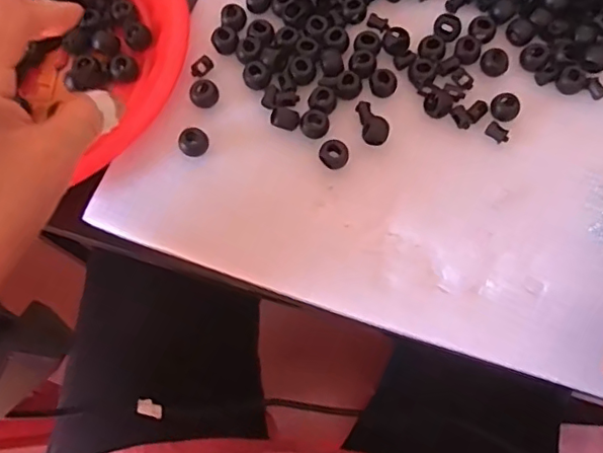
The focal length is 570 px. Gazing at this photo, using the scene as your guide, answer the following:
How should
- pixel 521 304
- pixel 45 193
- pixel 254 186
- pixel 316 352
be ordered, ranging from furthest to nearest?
1. pixel 316 352
2. pixel 254 186
3. pixel 521 304
4. pixel 45 193

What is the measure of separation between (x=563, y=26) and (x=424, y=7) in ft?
0.296

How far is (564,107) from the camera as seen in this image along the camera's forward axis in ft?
1.151

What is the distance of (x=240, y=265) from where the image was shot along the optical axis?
339mm

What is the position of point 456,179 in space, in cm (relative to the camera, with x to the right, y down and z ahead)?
(9.4, -2.8, 34.3)

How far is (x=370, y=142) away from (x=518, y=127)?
0.092 metres

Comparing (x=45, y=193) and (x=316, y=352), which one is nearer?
(x=45, y=193)

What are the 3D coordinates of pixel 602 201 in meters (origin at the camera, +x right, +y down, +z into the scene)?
(0.177, -0.015, 0.328)

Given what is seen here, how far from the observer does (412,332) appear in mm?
318

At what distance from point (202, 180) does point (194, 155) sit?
0.016m

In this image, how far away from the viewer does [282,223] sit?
340mm

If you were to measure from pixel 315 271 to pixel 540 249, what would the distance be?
131mm

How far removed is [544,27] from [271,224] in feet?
0.706

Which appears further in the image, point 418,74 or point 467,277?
point 418,74

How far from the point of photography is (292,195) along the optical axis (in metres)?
0.345

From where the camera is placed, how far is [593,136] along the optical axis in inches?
13.53

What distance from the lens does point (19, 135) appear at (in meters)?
0.252

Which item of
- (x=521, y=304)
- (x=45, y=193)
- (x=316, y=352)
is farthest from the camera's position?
(x=316, y=352)

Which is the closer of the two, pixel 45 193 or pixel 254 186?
pixel 45 193

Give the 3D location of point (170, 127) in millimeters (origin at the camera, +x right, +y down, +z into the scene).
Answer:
(-80, -61, 357)

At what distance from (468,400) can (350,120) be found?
31.1 centimetres

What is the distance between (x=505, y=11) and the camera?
1.204ft

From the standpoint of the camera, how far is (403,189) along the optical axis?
0.345 metres
